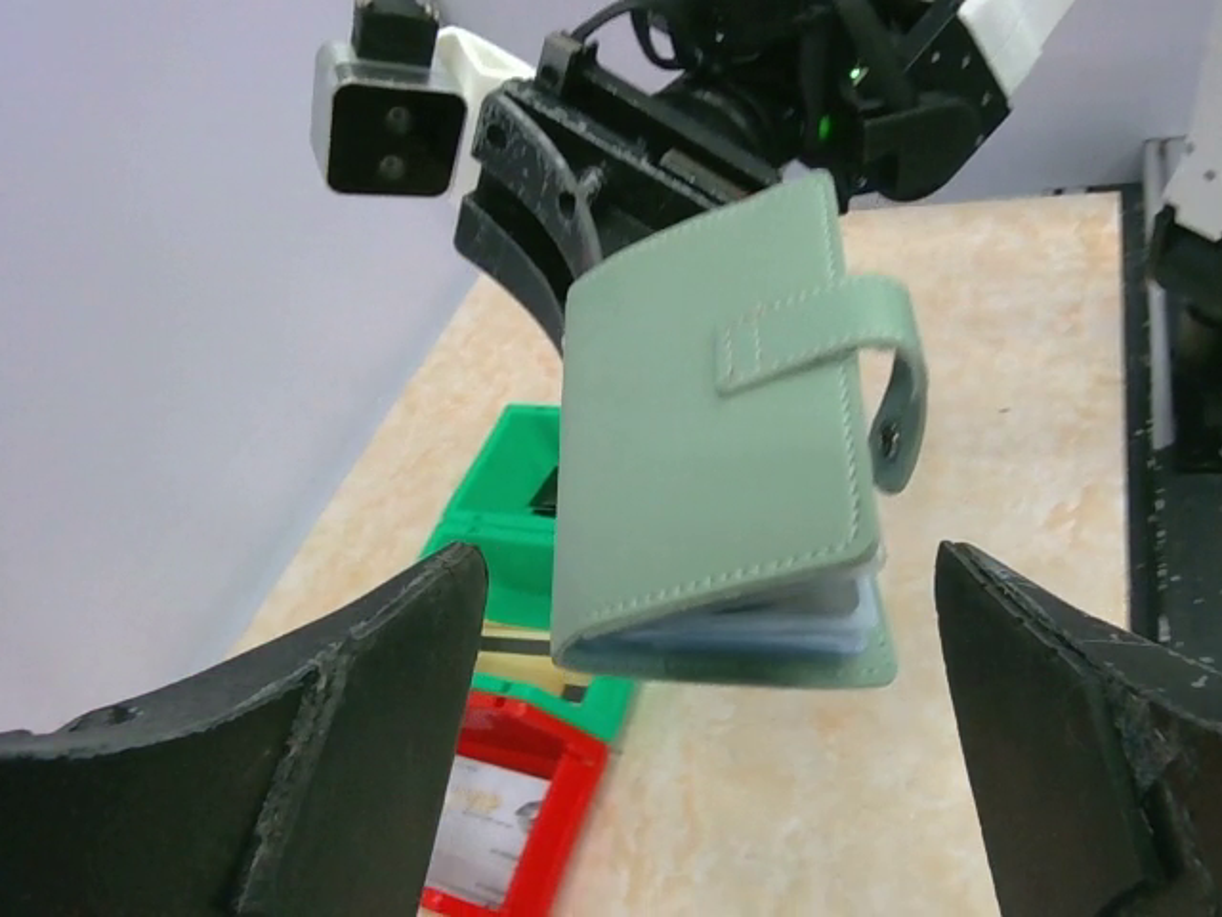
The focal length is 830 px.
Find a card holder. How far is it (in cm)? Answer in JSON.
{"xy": [726, 459], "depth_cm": 14.6}
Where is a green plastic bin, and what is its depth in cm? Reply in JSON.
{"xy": [489, 520], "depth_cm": 61.3}
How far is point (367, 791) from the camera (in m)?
0.098
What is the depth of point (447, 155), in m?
0.272
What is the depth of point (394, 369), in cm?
89.9
